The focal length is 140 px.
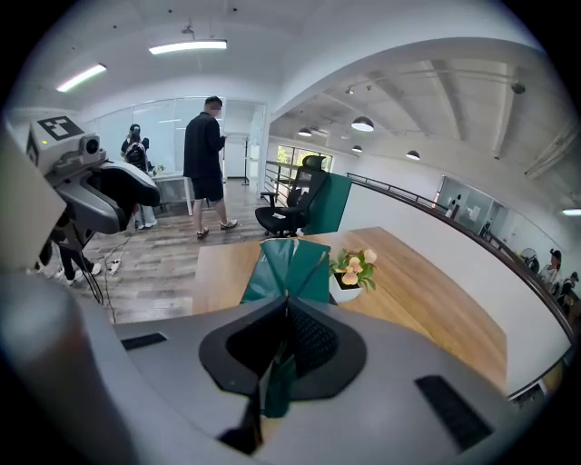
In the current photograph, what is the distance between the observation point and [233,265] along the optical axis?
0.382 metres

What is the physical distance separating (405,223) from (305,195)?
1046 mm

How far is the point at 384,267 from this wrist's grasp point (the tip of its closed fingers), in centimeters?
52.8

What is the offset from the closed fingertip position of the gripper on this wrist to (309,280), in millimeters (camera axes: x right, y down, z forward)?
(23, -4, 19)

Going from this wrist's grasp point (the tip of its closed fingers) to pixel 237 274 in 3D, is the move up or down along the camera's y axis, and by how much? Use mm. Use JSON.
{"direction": "down", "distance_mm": 74}

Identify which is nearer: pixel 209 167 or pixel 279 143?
pixel 209 167

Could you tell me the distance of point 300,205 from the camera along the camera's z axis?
5.120ft

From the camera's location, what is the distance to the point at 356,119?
7.801 feet

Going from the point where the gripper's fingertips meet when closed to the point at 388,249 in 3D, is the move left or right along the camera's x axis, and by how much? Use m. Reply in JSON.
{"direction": "right", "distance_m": 0.491}

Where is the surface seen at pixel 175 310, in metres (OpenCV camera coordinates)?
(-0.950, 0.658, 0.810)

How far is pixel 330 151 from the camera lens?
507.0 cm

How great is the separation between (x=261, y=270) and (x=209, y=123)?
163.8 centimetres

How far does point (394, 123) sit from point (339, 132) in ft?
7.042

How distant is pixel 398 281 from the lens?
15.86 inches

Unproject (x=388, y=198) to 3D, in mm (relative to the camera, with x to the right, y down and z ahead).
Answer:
(620, -201, 769)

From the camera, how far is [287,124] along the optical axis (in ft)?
13.060

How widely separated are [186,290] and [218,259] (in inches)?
41.61

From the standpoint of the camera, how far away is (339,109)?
3.803m

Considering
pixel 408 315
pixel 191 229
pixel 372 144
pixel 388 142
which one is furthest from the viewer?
pixel 372 144

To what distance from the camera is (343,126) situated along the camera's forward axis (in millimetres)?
4561

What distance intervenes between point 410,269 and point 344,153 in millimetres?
6147

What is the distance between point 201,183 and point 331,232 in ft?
4.972

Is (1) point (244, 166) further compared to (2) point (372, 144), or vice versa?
(2) point (372, 144)

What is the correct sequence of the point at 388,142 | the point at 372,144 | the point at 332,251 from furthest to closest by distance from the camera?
1. the point at 372,144
2. the point at 388,142
3. the point at 332,251

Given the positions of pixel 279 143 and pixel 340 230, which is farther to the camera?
pixel 279 143

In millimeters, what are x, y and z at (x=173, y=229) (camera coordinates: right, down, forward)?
(-1897, 0, 1781)

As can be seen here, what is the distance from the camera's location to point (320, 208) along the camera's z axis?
1474mm
